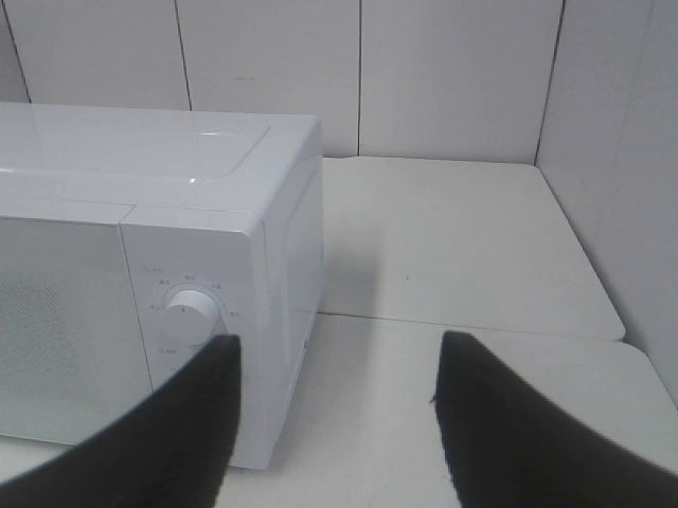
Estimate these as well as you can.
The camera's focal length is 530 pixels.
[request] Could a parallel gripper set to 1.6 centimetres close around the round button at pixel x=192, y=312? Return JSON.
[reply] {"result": false}
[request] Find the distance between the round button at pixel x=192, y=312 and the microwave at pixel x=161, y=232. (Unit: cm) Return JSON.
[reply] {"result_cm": 6}
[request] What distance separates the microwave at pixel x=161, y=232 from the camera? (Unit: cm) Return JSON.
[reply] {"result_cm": 36}
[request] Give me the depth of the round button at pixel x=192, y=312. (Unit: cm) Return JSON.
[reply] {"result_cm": 37}
